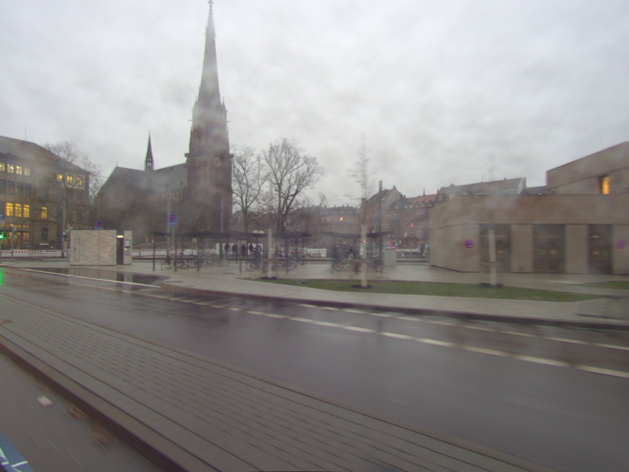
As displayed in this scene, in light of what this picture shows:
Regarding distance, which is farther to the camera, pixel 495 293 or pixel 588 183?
pixel 588 183

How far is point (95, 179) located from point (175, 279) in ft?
214

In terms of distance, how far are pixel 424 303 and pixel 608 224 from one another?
19.3 metres

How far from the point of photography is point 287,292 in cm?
1273

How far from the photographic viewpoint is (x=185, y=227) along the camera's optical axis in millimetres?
20786

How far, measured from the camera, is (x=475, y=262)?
77.9 ft

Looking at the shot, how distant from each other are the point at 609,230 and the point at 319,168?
48.9 metres

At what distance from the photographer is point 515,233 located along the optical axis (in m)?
23.6

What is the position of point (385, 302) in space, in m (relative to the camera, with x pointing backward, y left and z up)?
(-10.48, -1.87, -1.70)

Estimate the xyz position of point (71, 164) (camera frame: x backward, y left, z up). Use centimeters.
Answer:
(-7001, 4454, 1273)

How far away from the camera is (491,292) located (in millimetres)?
14974

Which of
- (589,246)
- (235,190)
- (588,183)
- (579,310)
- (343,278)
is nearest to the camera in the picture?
(579,310)

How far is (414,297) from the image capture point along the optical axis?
484 inches

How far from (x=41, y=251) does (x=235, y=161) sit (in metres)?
38.7

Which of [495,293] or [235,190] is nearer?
[495,293]

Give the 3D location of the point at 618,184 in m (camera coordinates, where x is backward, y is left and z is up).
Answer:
(-23.97, -17.92, 2.96)

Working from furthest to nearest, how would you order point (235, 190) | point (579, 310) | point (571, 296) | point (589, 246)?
point (235, 190)
point (589, 246)
point (571, 296)
point (579, 310)

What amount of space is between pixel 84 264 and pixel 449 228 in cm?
2762

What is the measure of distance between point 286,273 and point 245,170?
50.7m

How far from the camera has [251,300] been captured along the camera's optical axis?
1168cm

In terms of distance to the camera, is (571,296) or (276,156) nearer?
(571,296)

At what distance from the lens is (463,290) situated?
15.9 metres

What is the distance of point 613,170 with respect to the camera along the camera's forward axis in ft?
79.6
